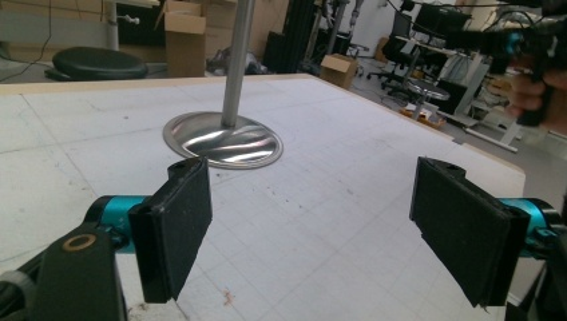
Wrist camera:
the spot at column 392, row 18 depth:
4.04 meters
straight-line distance the spot at column 217, row 174 to the spot at column 392, row 18:
4.54 meters
depth at the spot at column 198, row 177:
0.09 meters
